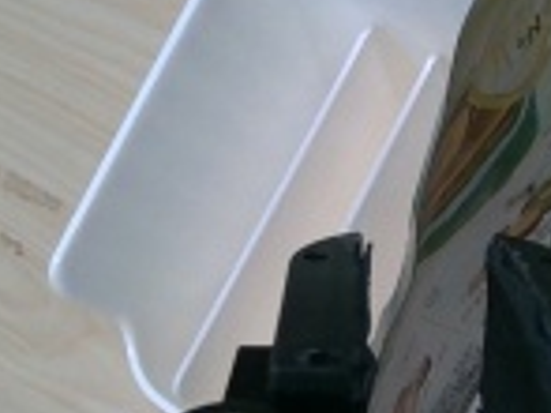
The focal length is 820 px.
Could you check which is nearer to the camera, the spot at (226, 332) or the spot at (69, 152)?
The spot at (226, 332).
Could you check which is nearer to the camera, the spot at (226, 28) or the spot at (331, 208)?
The spot at (226, 28).
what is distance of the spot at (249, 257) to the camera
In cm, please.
Roughly 26.0 cm.
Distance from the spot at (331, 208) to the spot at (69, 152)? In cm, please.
Roughly 13.7 cm.
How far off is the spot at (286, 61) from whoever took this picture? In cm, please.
Roughly 26.1 cm.
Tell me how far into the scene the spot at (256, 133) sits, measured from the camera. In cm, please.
Roughly 26.8 cm.
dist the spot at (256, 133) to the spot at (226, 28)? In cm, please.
Roughly 3.9 cm.
